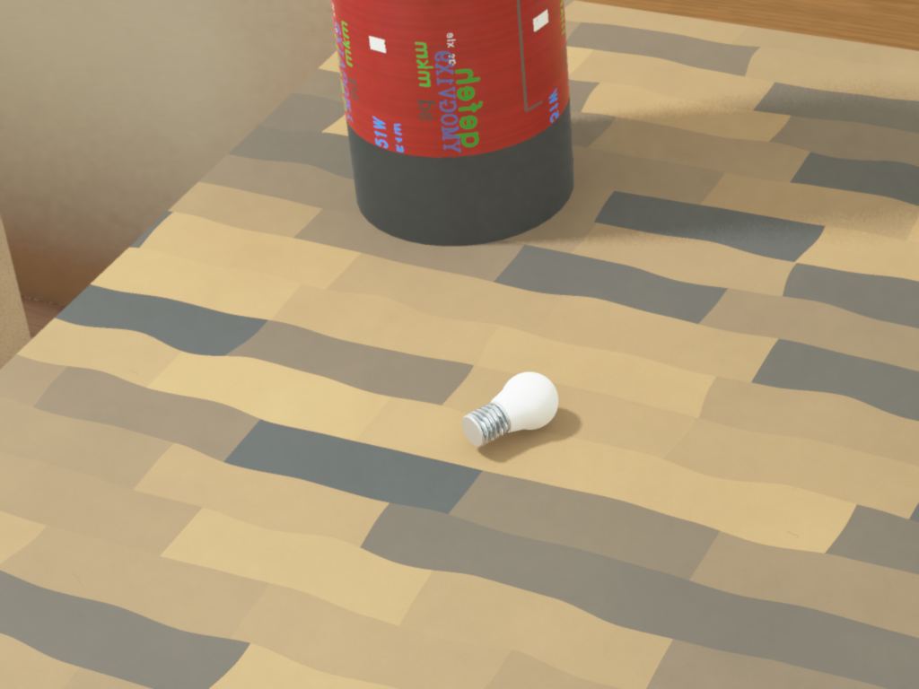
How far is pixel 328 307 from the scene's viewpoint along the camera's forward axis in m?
0.80

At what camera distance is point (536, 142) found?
817 mm

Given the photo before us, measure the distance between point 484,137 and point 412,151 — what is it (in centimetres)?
2.8

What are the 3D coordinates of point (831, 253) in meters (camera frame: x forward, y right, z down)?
(0.806, 0.139, -0.034)

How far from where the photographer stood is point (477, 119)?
799mm

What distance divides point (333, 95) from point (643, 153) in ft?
0.48

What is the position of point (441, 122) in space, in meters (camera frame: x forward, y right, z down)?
(0.799, -0.007, -0.082)

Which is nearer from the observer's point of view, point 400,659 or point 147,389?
point 400,659

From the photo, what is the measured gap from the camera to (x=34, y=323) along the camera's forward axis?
7.933ft

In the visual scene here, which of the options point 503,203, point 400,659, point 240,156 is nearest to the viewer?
point 400,659

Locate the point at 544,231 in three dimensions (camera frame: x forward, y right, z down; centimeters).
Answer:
(83.4, 3.3, -4.4)

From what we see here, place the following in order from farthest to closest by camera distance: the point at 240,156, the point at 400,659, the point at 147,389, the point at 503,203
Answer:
the point at 240,156, the point at 503,203, the point at 147,389, the point at 400,659

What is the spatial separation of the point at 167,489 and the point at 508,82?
7.83 inches

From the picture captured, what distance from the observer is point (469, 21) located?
77.5 cm

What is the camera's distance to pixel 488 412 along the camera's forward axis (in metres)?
0.72

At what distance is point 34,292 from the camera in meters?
2.44

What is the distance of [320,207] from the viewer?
33.94 inches

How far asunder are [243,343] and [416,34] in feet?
0.42

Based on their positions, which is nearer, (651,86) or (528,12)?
(528,12)

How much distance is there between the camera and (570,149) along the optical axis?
84.6 centimetres

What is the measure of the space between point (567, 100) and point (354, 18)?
0.309 ft

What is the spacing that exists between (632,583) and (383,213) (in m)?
0.23
